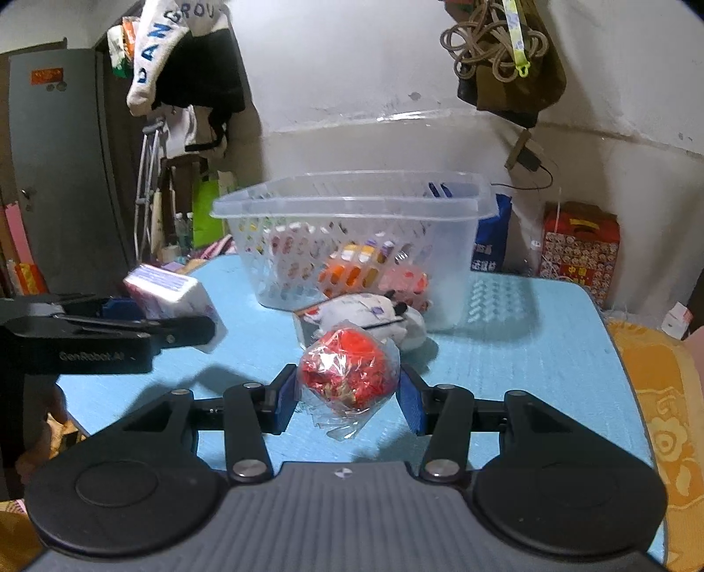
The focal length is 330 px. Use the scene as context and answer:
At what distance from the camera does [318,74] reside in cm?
95.7

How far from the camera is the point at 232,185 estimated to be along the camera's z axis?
1.225m

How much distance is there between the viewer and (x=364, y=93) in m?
0.933

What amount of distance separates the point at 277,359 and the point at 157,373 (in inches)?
4.83

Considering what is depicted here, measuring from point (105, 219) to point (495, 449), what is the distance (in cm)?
265.8

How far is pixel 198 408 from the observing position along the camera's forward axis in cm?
8.4

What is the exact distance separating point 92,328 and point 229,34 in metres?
1.378

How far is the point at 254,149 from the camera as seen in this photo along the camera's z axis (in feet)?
3.927

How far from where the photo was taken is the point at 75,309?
0.171m

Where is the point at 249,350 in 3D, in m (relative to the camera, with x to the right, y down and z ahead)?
(-0.093, 0.054, 0.297)

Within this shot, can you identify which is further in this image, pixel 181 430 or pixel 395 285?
pixel 395 285

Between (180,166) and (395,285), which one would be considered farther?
(180,166)

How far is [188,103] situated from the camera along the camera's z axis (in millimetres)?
910

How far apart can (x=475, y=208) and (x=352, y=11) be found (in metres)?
1.056

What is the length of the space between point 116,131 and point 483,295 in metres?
2.580

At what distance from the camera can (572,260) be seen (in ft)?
2.727

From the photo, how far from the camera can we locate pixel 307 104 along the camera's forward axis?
1.026m

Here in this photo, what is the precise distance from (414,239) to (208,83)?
1.122 meters

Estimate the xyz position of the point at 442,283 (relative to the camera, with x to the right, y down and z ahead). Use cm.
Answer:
(8.0, -0.8, 27.2)

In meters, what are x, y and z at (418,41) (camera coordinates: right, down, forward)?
(0.216, -0.782, 0.778)

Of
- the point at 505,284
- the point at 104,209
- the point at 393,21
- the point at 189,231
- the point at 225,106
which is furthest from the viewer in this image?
the point at 104,209

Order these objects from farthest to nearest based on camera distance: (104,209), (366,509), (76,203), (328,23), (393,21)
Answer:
1. (104,209)
2. (76,203)
3. (328,23)
4. (393,21)
5. (366,509)

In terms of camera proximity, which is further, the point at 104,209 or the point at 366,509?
the point at 104,209
